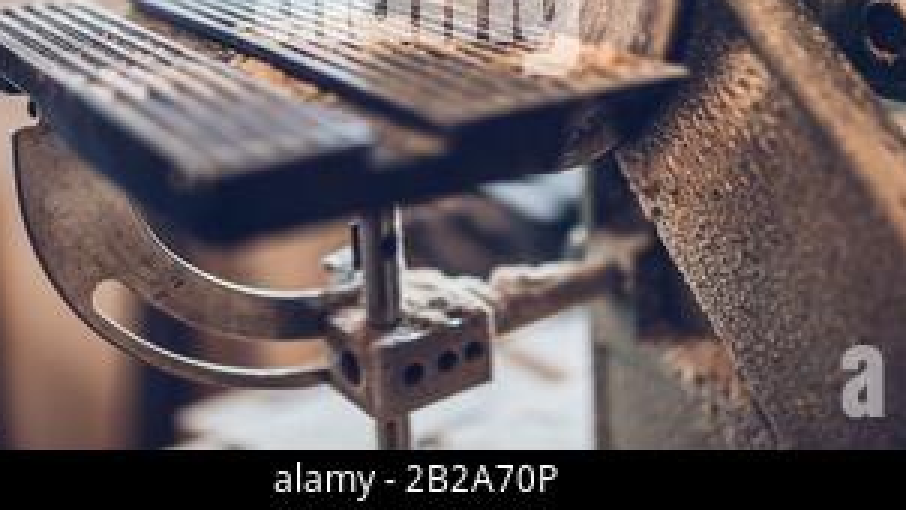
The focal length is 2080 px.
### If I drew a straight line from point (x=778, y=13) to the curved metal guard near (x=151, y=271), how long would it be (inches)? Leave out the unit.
8.7

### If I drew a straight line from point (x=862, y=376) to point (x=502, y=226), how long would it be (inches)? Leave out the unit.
10.7

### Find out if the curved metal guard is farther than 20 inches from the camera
Yes.

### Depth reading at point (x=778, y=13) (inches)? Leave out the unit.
25.2

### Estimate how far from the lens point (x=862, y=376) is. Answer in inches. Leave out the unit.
23.8

